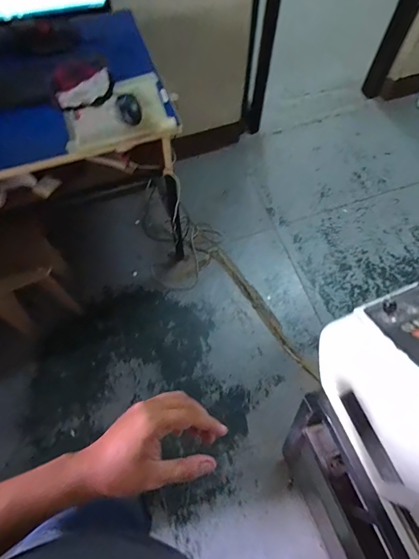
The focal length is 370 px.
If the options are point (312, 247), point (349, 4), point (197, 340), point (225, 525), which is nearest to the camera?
point (225, 525)

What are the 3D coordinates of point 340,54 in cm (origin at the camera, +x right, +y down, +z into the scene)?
(78.9, -134.7, 222.0)

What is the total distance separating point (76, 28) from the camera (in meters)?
1.21

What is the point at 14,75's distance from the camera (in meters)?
1.16

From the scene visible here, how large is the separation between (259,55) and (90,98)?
1.08 metres

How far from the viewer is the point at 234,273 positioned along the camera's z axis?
1766mm

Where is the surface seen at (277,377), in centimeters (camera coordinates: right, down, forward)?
(28.6, 41.2, 155.1)

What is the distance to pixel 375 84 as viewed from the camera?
231.2 centimetres

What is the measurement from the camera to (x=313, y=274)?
1784 millimetres

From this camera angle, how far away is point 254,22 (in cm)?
163.1

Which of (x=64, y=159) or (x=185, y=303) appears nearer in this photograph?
(x=64, y=159)

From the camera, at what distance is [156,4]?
1364 mm

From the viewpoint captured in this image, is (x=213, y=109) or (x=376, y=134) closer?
(x=213, y=109)

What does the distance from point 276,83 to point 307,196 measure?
0.80m

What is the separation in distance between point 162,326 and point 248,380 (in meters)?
0.44

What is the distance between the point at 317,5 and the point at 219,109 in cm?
83.2

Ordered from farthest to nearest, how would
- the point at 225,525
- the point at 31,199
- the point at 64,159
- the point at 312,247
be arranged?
the point at 312,247, the point at 225,525, the point at 31,199, the point at 64,159

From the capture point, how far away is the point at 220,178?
2.10 m

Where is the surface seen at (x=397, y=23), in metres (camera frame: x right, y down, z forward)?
(1.037, -1.411, 2.041)

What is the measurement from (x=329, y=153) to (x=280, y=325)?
1.14 meters

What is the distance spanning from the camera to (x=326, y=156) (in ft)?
7.08

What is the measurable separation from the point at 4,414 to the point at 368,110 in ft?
8.79
